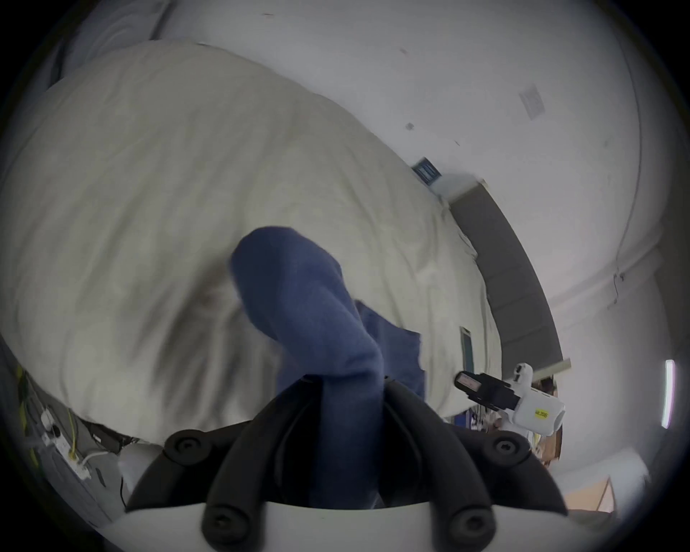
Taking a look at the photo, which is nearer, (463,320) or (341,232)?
(341,232)

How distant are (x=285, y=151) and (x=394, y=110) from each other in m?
0.86

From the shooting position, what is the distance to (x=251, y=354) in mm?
192

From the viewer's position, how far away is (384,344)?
0.32 metres

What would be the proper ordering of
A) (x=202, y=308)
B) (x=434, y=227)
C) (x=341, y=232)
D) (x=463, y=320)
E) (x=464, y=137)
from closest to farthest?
(x=202, y=308)
(x=341, y=232)
(x=463, y=320)
(x=434, y=227)
(x=464, y=137)

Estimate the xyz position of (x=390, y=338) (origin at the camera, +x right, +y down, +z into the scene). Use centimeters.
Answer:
(7.7, 10.5, 33.1)

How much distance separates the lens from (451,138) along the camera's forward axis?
906 millimetres

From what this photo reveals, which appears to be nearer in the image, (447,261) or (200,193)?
(200,193)

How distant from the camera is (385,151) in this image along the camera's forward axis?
2.675ft

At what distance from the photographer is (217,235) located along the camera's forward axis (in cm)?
21.0

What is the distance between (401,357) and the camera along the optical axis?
1.097 feet

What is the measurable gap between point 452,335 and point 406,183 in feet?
2.07

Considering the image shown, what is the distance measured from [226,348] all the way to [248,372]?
0.03 meters

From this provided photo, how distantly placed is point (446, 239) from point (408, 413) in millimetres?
844

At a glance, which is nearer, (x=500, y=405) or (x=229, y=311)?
(x=229, y=311)

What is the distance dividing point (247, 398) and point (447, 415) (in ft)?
1.53

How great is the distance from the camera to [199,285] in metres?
0.18

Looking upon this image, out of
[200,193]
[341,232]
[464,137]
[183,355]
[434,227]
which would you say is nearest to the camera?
[183,355]

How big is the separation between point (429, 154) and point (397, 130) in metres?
0.26

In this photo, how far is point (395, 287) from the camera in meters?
0.42

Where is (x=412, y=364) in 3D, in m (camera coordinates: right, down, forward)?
(0.126, 0.165, 0.347)

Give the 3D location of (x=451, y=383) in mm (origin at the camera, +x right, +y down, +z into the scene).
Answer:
(271, 273, 433)

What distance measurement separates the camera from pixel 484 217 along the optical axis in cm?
95.7
